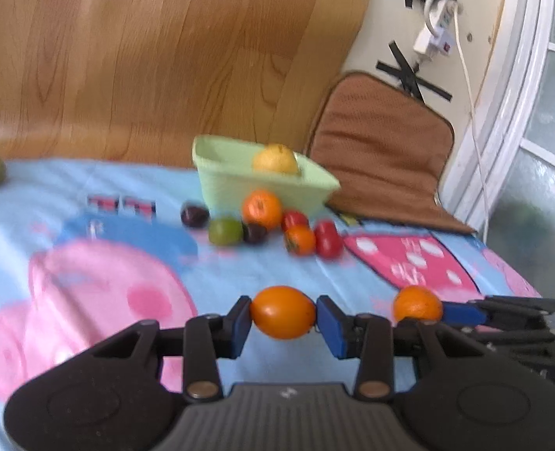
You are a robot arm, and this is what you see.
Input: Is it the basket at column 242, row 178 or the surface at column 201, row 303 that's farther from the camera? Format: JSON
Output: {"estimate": "basket at column 242, row 178"}
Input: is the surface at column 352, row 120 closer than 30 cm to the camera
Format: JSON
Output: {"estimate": false}
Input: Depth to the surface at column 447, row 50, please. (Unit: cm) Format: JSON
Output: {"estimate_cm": 40.2}
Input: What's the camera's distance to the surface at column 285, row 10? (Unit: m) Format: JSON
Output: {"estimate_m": 0.344}
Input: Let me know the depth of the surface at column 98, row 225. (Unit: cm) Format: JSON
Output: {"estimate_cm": 22.5}
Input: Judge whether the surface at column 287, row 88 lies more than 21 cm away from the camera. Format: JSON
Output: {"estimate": true}
